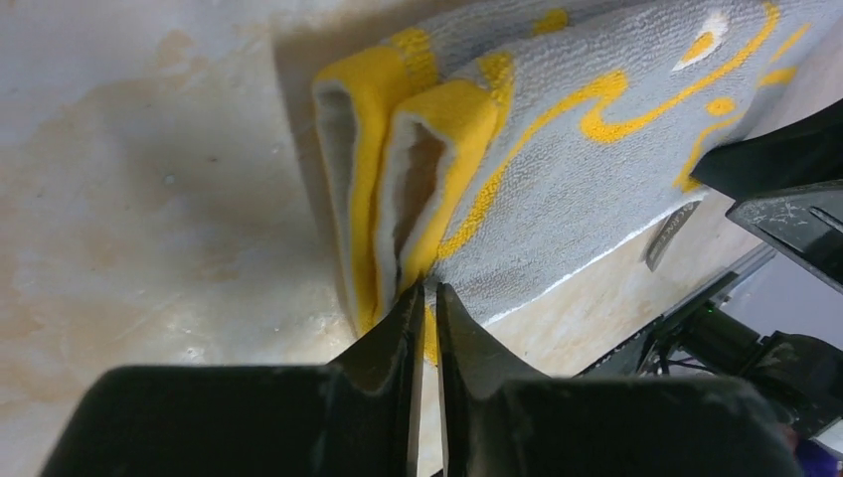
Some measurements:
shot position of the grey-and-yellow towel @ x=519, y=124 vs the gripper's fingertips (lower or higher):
Higher
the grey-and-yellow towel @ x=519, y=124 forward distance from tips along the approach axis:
2cm
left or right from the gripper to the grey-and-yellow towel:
Right
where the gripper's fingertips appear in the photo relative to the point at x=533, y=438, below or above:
Above
